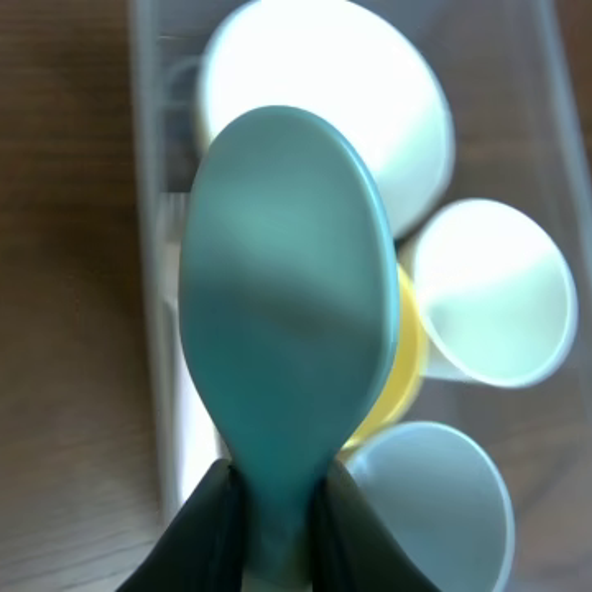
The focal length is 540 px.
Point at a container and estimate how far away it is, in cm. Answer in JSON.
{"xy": [555, 428], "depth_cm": 32.2}
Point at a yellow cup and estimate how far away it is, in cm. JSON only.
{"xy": [413, 354], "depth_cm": 19.9}
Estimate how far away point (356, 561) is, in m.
0.06
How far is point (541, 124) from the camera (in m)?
0.36
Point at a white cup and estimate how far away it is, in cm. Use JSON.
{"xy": [482, 260], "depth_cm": 25.3}
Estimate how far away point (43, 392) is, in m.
0.24
